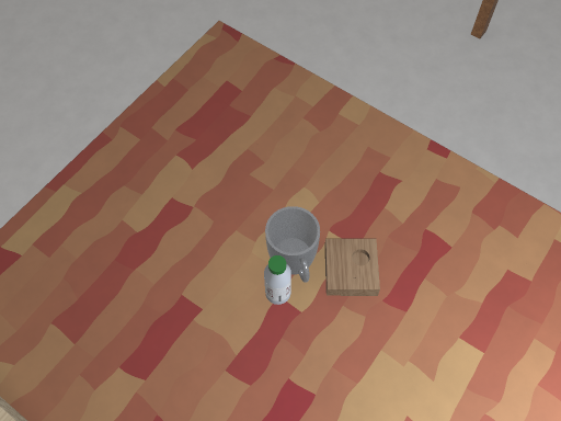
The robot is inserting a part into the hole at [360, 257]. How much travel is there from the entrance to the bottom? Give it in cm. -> approximately 1.4 cm
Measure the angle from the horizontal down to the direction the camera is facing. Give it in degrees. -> approximately 62 deg
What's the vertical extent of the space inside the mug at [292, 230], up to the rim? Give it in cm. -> approximately 10.4 cm
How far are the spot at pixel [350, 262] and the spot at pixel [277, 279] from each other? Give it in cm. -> approximately 16.4 cm
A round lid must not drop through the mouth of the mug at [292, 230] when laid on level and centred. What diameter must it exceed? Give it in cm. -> approximately 8.6 cm
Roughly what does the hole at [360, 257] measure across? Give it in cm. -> approximately 3.3 cm
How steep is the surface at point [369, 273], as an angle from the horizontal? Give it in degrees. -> approximately 0 deg
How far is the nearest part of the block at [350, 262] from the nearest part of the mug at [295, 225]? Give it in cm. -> approximately 1.7 cm
